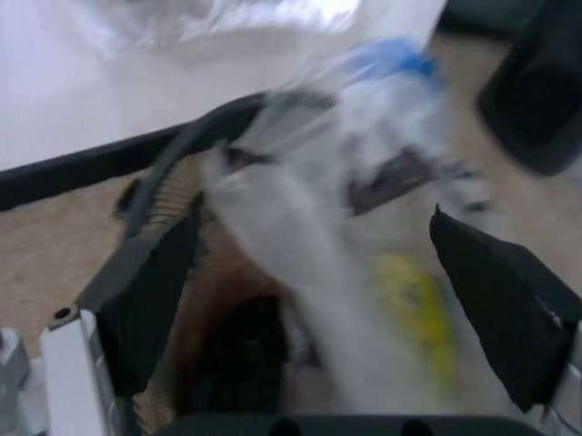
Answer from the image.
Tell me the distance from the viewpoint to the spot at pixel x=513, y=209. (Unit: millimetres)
around 608mm
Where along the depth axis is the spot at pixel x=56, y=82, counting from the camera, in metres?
around 0.345m
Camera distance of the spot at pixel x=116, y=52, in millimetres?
around 305mm
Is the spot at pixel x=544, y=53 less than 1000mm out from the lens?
yes
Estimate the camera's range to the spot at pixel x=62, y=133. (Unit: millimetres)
around 386mm
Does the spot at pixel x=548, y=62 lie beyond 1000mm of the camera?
no
